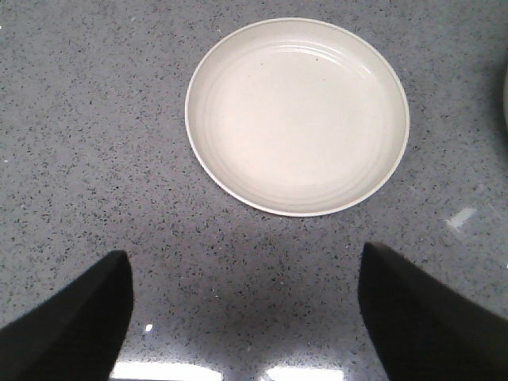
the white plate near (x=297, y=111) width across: 19 cm
